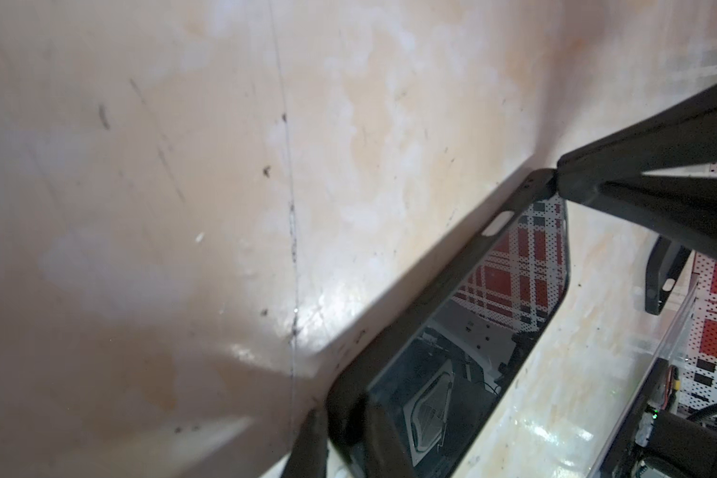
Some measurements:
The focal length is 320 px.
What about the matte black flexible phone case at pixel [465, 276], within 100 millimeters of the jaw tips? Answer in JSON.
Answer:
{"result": true}
